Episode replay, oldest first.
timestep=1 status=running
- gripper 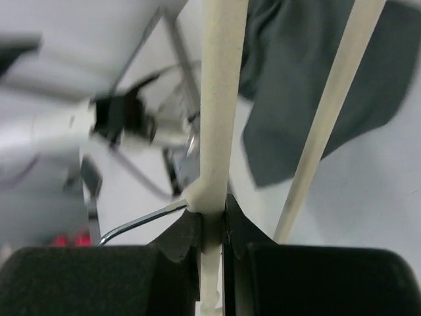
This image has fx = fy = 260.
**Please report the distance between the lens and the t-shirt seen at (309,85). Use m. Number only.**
0.277

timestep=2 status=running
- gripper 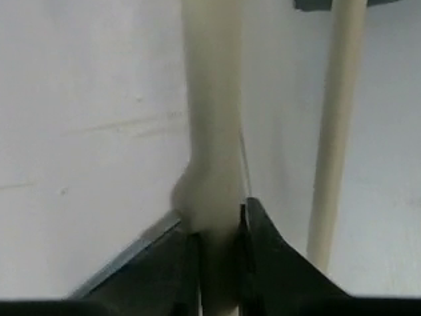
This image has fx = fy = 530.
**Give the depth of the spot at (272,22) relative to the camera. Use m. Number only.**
0.342

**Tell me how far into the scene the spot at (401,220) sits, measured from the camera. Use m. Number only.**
0.328

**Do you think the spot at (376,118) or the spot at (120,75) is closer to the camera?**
spot at (376,118)

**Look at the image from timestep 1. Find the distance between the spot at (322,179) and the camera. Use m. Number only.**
0.302

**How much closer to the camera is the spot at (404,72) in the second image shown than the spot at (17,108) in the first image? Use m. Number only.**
0.496

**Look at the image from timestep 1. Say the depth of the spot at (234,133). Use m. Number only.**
0.409

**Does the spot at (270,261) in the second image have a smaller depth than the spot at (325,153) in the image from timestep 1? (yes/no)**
yes

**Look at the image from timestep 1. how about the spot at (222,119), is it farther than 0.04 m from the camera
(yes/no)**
yes

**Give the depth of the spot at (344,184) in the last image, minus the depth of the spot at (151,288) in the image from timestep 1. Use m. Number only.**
0.308

